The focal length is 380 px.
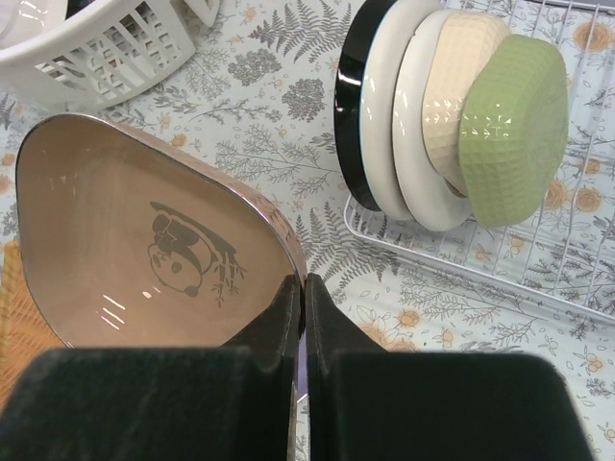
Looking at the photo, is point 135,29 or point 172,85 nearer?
point 135,29

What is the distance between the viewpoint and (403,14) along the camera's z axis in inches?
11.55

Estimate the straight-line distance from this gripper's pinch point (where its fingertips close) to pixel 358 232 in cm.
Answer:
30.6

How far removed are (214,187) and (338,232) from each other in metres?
0.298

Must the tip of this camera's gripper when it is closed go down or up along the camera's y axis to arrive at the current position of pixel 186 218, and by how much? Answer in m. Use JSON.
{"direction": "up", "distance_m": 0.027}

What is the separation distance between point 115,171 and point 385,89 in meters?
0.202

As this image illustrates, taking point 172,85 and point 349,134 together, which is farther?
point 172,85

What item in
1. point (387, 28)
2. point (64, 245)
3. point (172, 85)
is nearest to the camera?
point (64, 245)

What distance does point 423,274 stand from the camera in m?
0.428

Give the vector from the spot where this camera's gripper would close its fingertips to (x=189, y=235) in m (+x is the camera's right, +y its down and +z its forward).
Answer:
(-0.057, -0.019, 0.037)

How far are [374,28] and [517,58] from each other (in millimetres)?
108

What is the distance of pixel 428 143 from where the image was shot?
11.63 inches

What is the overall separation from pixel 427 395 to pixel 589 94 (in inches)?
21.29

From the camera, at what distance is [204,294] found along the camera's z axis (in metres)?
0.198

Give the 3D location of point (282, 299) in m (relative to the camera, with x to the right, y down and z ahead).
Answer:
(-0.008, 0.020, 0.115)

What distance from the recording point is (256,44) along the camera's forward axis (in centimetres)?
52.1

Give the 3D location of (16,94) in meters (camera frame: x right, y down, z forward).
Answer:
(-0.369, -0.178, 0.473)

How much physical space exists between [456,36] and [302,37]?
0.276 meters

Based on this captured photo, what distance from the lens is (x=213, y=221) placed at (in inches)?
6.94

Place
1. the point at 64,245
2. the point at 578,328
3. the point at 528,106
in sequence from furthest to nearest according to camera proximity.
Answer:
1. the point at 578,328
2. the point at 528,106
3. the point at 64,245

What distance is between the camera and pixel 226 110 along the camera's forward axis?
20.06 inches

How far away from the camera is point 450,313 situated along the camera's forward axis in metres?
0.416

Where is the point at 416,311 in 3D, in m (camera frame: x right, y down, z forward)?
(0.122, 0.086, 0.422)

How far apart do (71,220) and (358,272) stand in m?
0.314

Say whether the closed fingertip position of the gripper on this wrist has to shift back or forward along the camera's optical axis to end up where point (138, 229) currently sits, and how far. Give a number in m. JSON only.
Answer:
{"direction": "forward", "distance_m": 0.046}

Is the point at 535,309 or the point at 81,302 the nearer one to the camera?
the point at 81,302

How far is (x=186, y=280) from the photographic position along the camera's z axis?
0.200 m
